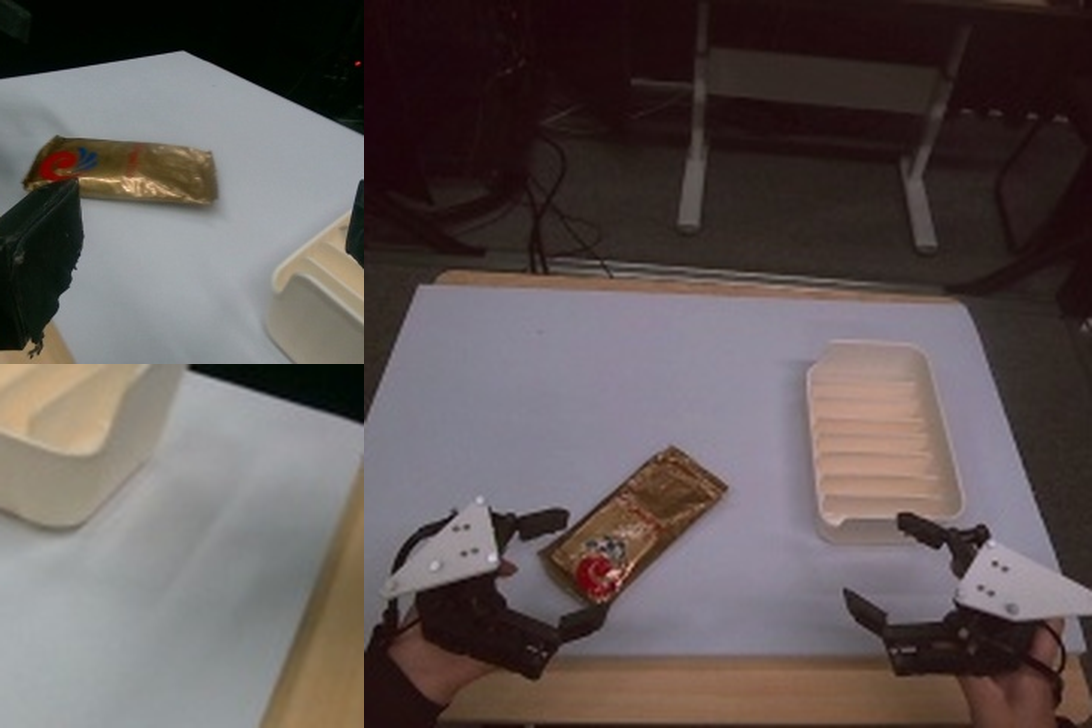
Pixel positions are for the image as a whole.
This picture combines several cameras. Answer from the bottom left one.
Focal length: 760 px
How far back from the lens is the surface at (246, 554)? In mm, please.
410
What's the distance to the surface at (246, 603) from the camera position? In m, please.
0.374
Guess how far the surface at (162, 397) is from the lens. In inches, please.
16.1
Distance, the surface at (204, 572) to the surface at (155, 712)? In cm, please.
10.2
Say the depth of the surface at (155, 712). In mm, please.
302
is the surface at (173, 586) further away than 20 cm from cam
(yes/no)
Yes
